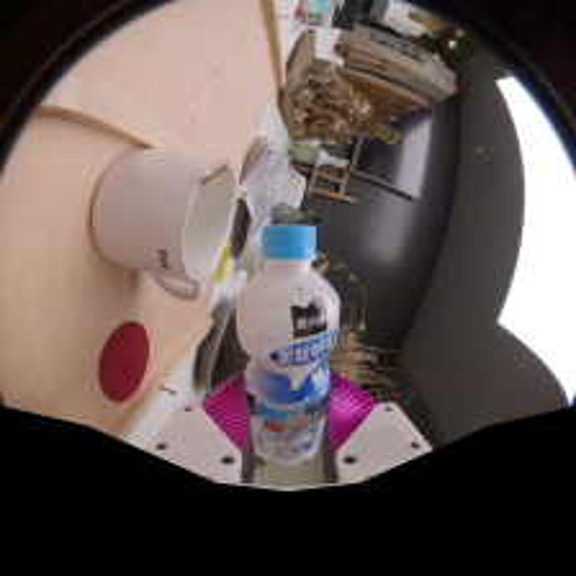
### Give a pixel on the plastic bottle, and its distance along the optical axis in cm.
(291, 330), 9.2 cm

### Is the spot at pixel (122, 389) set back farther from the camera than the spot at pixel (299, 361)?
Yes

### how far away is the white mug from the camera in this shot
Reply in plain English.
9.5 cm, roughly.

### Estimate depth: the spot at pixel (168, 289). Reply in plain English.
17.6 cm or so.

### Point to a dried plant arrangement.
(330, 117)

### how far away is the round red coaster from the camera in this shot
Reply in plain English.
Its depth is about 16.4 cm.

